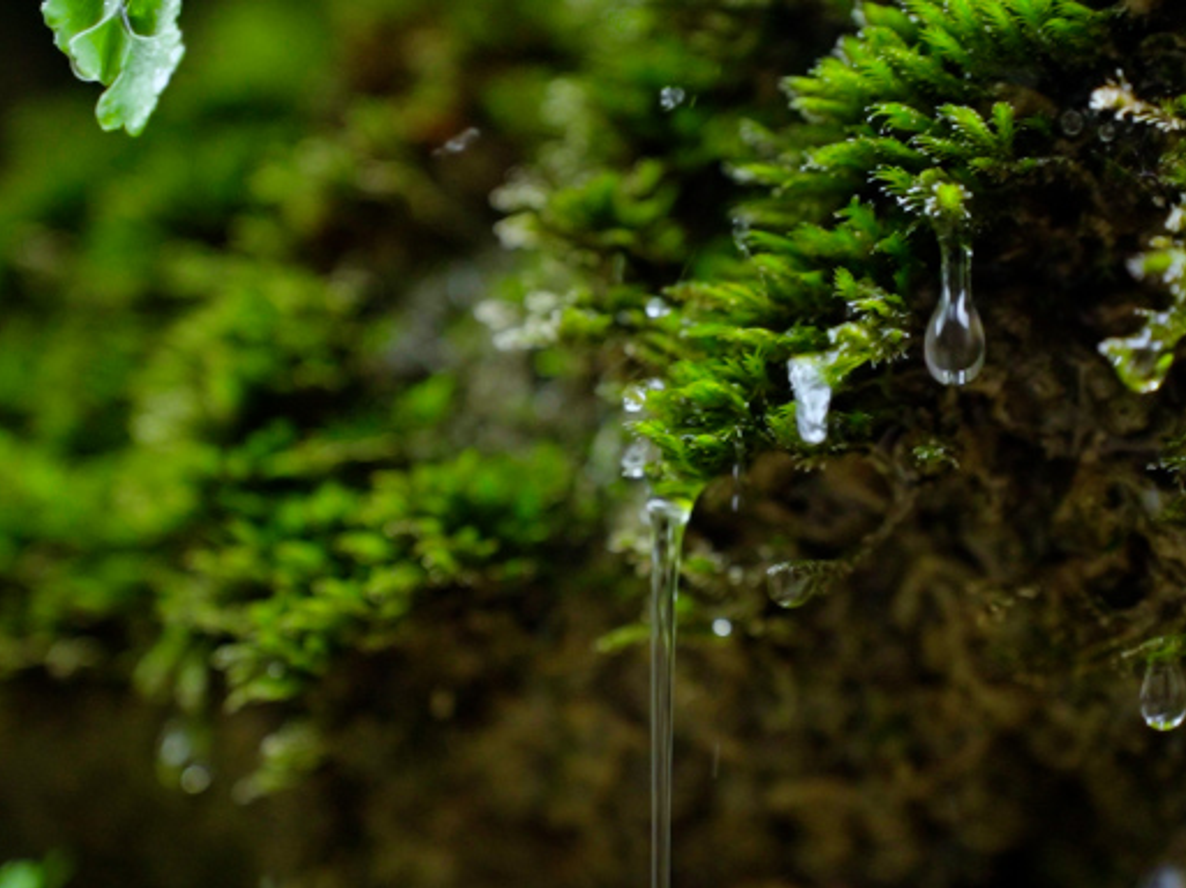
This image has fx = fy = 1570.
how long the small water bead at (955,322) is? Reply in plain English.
I'd put the small water bead at (955,322) at 0.012 m.
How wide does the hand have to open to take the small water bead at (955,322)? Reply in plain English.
Maybe 0.005 m.
